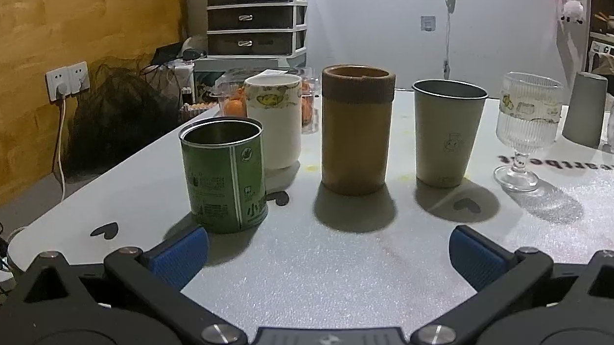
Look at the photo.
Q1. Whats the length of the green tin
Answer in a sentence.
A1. The true length of the green tin, not its pixel size, is 4.2 inches.

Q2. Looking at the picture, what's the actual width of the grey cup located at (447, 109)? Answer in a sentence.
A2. Measured across, the grey cup located at (447, 109) comes to 2.5 inches.

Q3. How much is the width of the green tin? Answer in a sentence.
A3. The real-world width of the green tin is close to 2.6 inches.

